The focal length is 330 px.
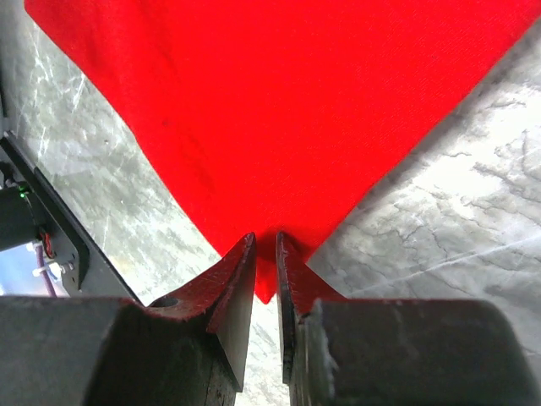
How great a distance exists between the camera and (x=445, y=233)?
0.108 m

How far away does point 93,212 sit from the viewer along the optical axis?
29.0 cm

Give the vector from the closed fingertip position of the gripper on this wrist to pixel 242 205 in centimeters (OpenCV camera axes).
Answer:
(-1.1, -1.7, 0.8)

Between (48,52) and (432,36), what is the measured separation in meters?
0.281

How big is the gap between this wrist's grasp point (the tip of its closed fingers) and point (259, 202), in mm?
18

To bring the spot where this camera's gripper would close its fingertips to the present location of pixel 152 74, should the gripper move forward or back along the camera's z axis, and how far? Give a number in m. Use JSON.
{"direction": "forward", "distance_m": 0.019}

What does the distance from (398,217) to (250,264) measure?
57 mm

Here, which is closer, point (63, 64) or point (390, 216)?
point (390, 216)

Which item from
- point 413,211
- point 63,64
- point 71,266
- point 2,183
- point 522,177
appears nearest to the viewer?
point 522,177

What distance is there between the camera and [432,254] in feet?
0.370

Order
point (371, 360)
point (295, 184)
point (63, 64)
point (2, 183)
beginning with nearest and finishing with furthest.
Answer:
point (371, 360)
point (295, 184)
point (63, 64)
point (2, 183)

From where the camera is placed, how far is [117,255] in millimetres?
282

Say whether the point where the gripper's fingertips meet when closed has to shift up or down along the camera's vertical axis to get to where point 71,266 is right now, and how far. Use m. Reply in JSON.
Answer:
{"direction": "down", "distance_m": 0.049}

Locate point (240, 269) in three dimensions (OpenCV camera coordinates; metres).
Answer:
(-0.011, 0.021, 0.103)

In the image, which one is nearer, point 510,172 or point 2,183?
point 510,172

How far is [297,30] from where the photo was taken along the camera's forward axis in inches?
4.35

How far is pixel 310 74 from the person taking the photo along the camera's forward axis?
11.3 cm

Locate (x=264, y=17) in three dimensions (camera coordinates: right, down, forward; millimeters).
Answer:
(-5, -65, 117)

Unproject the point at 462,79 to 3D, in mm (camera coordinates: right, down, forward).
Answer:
(50, -33, 88)

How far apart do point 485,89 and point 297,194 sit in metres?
0.071

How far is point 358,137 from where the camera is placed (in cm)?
11.1

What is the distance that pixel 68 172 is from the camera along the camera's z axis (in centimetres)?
29.8

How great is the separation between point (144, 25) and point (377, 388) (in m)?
0.180

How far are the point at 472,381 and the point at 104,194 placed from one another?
0.930 ft

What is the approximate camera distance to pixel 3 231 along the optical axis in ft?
1.063

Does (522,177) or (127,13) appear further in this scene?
(127,13)

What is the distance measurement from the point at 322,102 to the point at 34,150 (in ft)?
1.160
